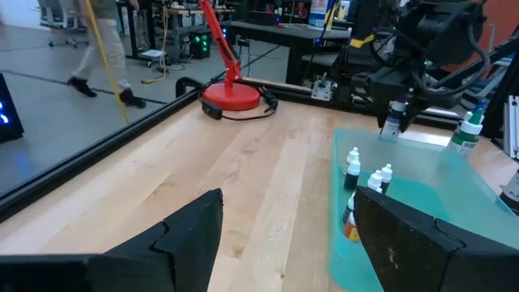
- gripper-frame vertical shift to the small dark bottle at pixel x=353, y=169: down by 10.1 cm
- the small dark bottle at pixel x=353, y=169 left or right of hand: right
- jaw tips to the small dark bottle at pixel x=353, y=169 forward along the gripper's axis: 24.9 cm
